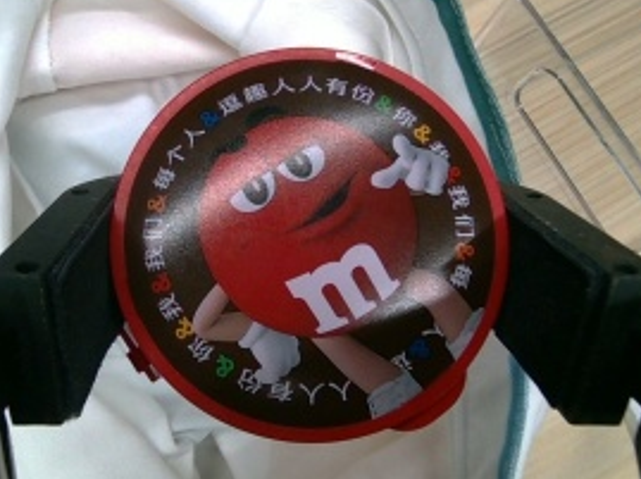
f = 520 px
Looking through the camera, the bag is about 0.230m away.
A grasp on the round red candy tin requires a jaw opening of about 0.059m.
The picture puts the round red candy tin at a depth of 0.074m.
